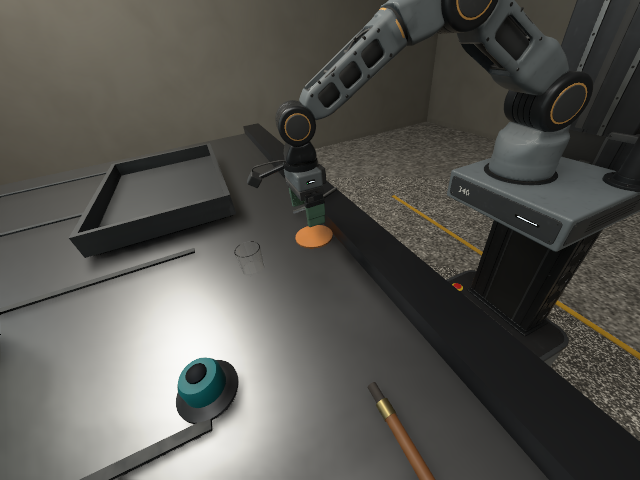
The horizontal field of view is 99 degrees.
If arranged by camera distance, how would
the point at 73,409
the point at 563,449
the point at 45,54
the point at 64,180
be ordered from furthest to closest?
the point at 45,54
the point at 64,180
the point at 73,409
the point at 563,449

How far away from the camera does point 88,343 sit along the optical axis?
1.652 feet

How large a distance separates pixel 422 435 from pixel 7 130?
384.5 centimetres

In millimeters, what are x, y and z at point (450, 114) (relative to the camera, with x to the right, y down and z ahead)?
(1842, -1771, 3828)

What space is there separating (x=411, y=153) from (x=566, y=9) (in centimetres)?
170.3

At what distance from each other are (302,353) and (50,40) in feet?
11.318

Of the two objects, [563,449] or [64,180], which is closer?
[563,449]

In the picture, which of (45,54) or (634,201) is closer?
(634,201)

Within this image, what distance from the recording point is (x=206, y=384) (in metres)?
0.369

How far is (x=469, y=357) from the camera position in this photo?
0.373 m

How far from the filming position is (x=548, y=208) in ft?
1.816

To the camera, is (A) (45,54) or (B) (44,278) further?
(A) (45,54)

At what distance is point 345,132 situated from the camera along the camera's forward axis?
12.485ft

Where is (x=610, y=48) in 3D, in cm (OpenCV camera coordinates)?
(64.1, -42.3, 59.9)

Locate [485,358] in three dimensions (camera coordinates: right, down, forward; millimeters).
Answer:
(226, 162, 370)

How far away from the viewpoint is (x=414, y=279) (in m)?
0.497

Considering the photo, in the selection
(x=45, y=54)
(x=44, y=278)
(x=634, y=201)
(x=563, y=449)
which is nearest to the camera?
(x=563, y=449)

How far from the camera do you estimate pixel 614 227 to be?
6.054 feet

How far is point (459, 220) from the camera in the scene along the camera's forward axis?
2085 millimetres

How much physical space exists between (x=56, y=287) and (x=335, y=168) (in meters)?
2.778

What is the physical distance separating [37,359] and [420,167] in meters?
3.076

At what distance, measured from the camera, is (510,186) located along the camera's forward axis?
2.095 ft

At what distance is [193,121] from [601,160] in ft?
10.920
